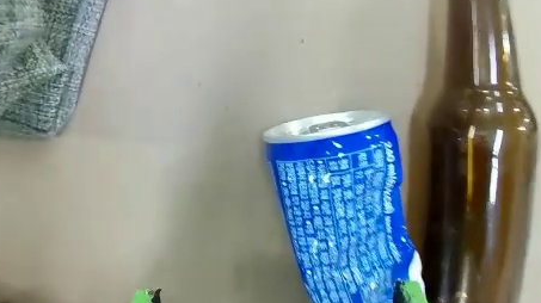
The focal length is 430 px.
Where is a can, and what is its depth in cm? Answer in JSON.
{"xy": [345, 253], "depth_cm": 15.6}
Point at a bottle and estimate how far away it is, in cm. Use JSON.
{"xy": [471, 140], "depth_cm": 16.3}
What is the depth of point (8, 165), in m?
0.174
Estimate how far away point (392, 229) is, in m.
0.159
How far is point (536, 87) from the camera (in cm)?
20.9
